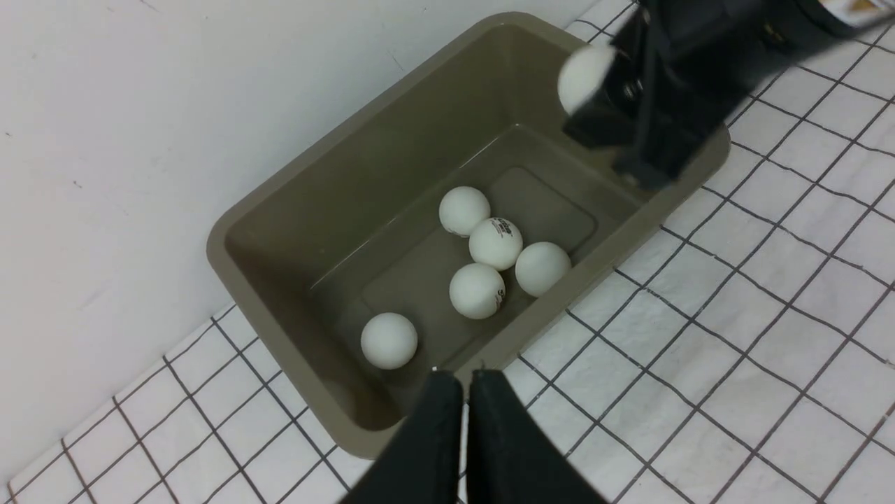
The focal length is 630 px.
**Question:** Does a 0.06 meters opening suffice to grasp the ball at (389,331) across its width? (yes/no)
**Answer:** Yes

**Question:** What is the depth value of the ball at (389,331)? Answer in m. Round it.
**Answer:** Approximately 0.43 meters.

